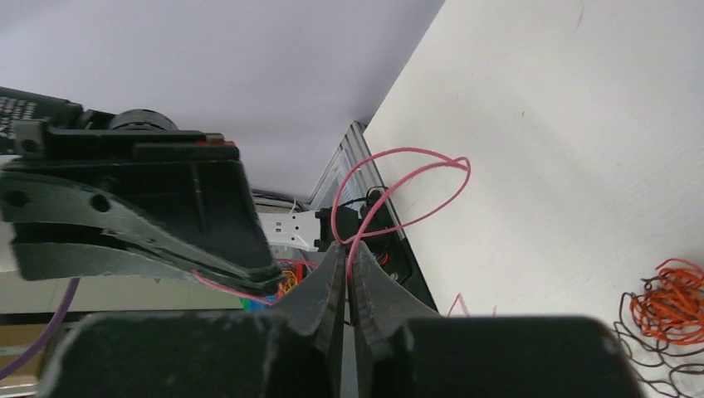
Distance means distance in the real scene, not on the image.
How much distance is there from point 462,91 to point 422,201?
0.605 feet

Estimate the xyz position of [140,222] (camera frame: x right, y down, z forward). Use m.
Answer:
(-0.089, 0.009, 0.150)

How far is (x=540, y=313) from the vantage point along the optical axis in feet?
1.322

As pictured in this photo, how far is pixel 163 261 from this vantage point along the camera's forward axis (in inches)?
6.03

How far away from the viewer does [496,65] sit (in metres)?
0.505

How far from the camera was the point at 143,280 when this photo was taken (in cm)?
256.6

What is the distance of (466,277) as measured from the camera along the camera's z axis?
501 mm

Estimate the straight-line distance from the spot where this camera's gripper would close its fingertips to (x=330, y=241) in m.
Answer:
0.471

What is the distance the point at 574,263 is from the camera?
1.243 feet

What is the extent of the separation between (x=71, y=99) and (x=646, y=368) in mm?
923

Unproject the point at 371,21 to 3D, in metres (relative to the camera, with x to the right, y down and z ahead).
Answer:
(0.035, -0.337, 0.666)

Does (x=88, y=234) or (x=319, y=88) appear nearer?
(x=88, y=234)

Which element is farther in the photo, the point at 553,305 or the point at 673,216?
the point at 553,305

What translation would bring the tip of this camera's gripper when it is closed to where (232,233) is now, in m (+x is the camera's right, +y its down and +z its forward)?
(-0.053, -0.004, 0.013)

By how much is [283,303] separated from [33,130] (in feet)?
0.506

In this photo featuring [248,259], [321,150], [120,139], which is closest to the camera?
[248,259]

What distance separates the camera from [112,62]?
62.7 centimetres

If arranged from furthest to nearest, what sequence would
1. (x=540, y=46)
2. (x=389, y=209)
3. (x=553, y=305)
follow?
(x=389, y=209) → (x=540, y=46) → (x=553, y=305)

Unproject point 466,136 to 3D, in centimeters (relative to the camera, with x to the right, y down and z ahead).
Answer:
(17.0, -9.9, 53.7)

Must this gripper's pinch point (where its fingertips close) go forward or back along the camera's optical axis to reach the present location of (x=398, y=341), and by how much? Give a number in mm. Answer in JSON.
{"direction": "back", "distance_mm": 117}

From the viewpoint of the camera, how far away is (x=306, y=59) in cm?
69.8

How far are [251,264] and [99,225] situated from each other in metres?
0.069

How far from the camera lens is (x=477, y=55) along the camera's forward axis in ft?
1.761

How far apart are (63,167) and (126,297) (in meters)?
2.803

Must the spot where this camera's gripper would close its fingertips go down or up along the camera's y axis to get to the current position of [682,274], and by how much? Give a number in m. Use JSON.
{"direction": "down", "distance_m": 0.042}

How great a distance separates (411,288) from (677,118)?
0.404 m

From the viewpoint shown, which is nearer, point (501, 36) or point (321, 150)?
point (501, 36)
